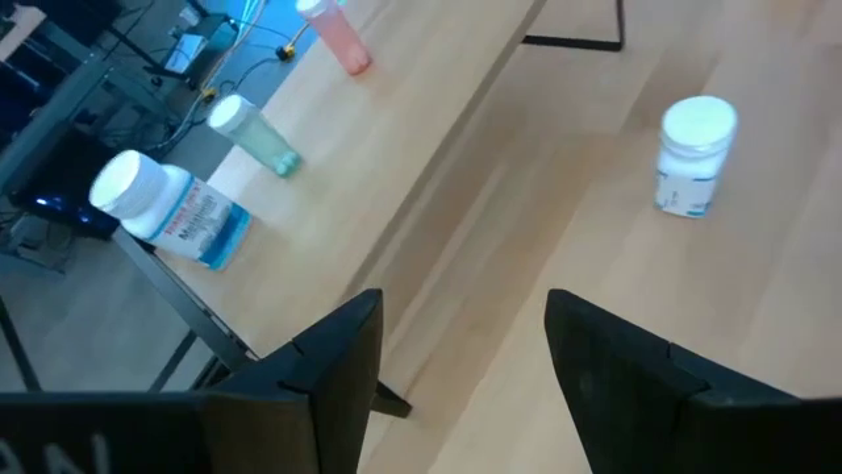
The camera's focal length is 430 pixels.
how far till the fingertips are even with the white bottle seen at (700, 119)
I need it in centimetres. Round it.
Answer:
About 18cm.
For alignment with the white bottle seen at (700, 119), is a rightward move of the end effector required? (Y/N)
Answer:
Y.
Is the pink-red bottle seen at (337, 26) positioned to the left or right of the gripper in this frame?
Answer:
Left.
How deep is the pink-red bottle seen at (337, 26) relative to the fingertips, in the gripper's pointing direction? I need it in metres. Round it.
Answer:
About 0.24m.
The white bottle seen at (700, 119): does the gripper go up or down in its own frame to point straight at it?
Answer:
Up.
